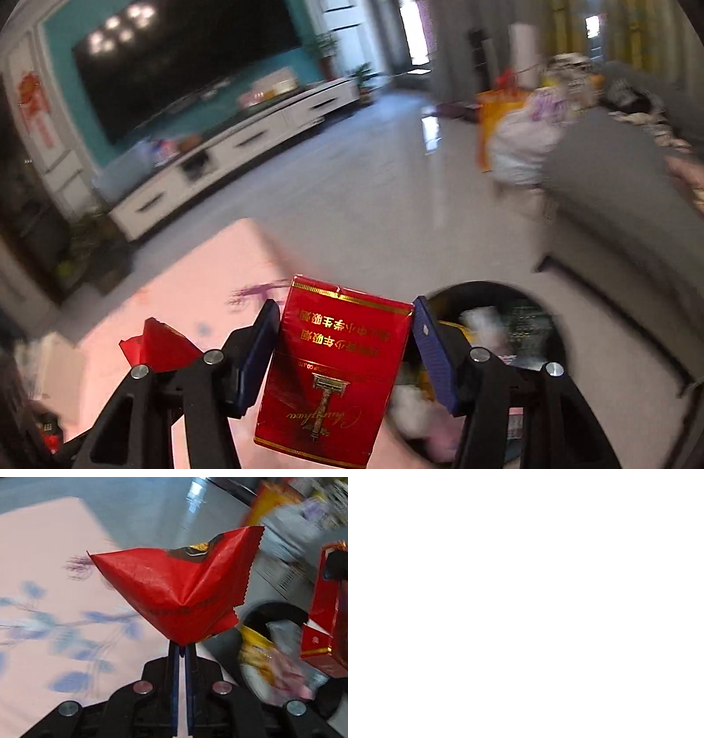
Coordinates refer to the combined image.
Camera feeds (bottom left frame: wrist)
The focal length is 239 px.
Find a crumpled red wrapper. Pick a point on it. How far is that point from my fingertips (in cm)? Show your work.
Where the fingertips would meet: at (180, 645), depth ≈ 13.1 cm
Crumpled red wrapper: at (181, 589), depth ≈ 9.8 cm
Ahead = object depth - fingertip depth = 9.8 - 13.1 = -3.3 cm
Right of the fingertips ≈ 0.1 cm
Down from the fingertips ≈ -3.2 cm
Straight-line distance = √(ahead² + right² + down²) = √((-3.3)² + 0.1² + (-3.2)²) = 4.6 cm
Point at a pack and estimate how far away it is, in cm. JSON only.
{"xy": [335, 631], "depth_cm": 12.0}
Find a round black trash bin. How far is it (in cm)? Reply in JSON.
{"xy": [271, 612], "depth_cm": 39.7}
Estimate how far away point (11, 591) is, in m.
0.27
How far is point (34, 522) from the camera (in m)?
0.38
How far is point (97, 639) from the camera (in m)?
0.27
